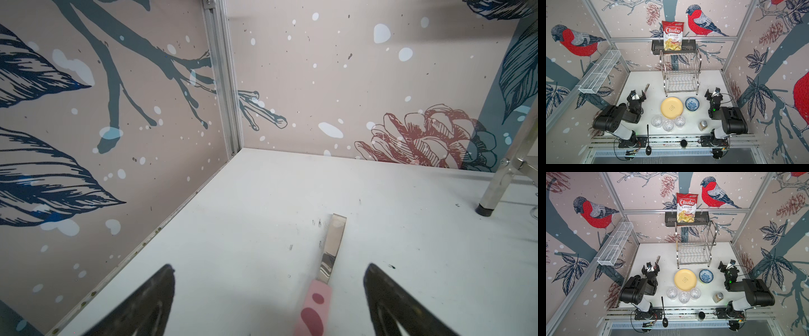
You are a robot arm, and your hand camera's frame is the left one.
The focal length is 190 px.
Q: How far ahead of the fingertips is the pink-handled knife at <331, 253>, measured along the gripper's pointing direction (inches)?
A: 3.9 in
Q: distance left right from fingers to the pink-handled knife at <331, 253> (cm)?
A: right 8.0 cm
